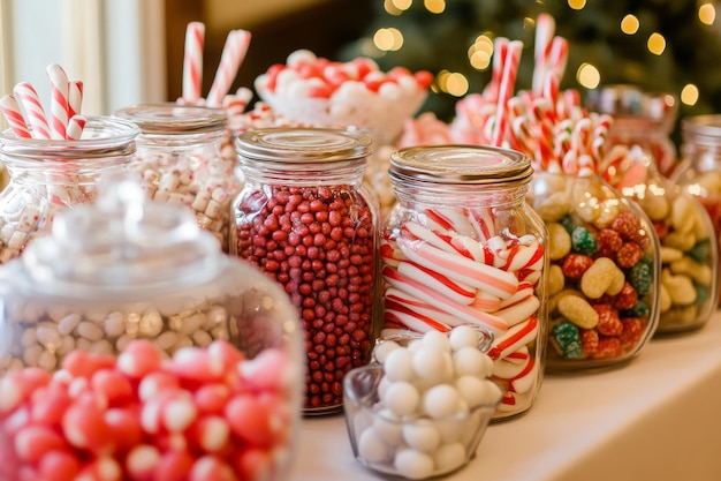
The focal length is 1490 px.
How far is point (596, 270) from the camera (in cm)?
106.2
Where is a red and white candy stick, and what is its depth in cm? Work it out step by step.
Pixel: (194, 61)
Edge pixels: (190, 102), (196, 22)
Size in pixels = √((196 - 190)² + (102 - 22)²) = 80 px
Actual size ≈ 6.1 cm
Depth = focal length × actual size / size in pixels = 1490 × 6.1 / 80 = 113.6 cm
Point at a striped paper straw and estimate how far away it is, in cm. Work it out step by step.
Pixel: (32, 110)
Edge pixels: (20, 82), (44, 137)
Size in pixels = √((44 - 20)² + (137 - 82)²) = 60 px
Actual size ≈ 3.9 cm
Depth = focal length × actual size / size in pixels = 1490 × 3.9 / 60 = 96.8 cm
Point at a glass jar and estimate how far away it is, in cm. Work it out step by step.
Pixel: (313, 243)
Edge pixels: (290, 128), (341, 410)
Size in pixels = √((341 - 290)² + (410 - 128)²) = 287 px
Actual size ≈ 18.7 cm
Depth = focal length × actual size / size in pixels = 1490 × 18.7 / 287 = 97.1 cm
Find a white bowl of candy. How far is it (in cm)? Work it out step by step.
Pixel: (344, 94)
Edge pixels: (255, 82), (420, 103)
Size in pixels = √((420 - 255)² + (103 - 82)²) = 166 px
Actual size ≈ 13.7 cm
Depth = focal length × actual size / size in pixels = 1490 × 13.7 / 166 = 123.0 cm
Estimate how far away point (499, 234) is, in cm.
99.6
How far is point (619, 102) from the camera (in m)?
1.357
